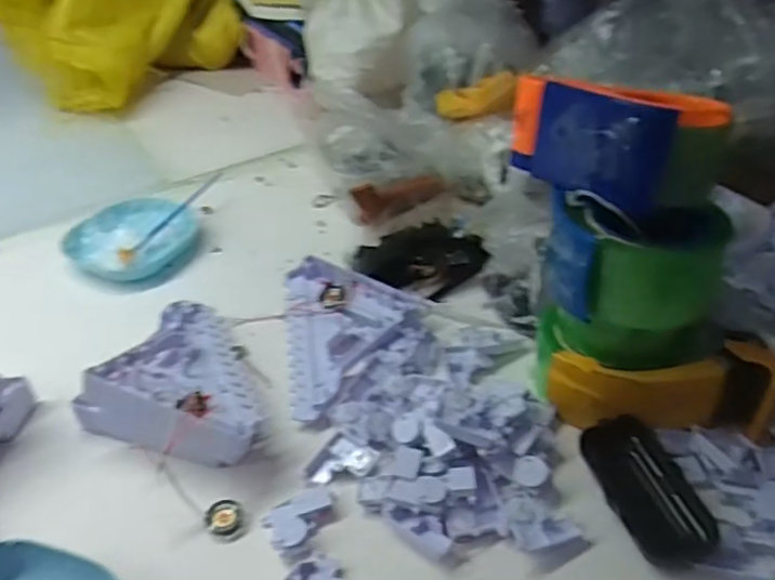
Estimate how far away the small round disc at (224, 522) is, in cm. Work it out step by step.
Endpoints: (224, 499), (224, 540)
Physical size ≈ 2.9 cm
Size in the image = 540 − 499 = 41 px
Focal length ≈ 680 px
Depth = focal length × physical size / size in the image = 680 × 2.9 / 41 = 48.1 cm
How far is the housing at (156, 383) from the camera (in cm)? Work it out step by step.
Endpoints: (72, 406), (260, 406)
Physical size ≈ 14.9 cm
Size in the image = 260 − 72 = 188 px
Depth = focal length × physical size / size in the image = 680 × 14.9 / 188 = 53.9 cm
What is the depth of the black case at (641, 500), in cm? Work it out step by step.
Endpoints: (602, 421), (698, 561)
Physical size ≈ 11.8 cm
Size in the image = √((698 − 602)² + (561 − 421)²) = 170 px
Depth = focal length × physical size / size in the image = 680 × 11.8 / 170 = 47.2 cm
